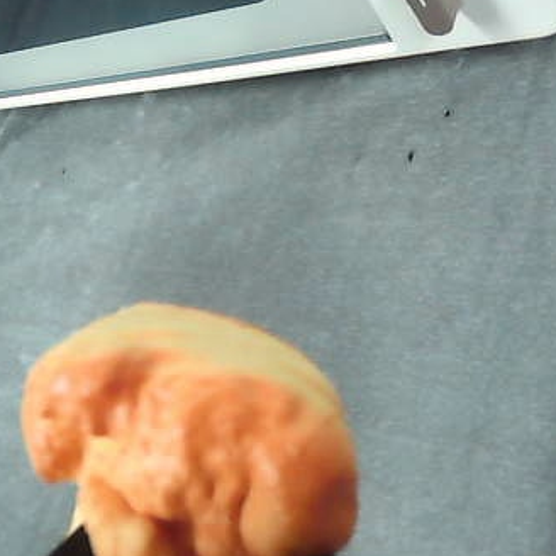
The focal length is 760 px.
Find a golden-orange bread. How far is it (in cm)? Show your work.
Location: (199, 434)
Endpoints: (95, 553), (350, 439)
Apparent size = √((350 - 95)² + (553 - 439)²) = 279 px
True size ≈ 3.5 cm
Distance from the camera = focal length × true size / apparent size = 760 × 3.5 / 279 = 9.5 cm
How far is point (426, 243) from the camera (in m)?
0.310
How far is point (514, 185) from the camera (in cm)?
29.6
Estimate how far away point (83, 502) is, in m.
0.096
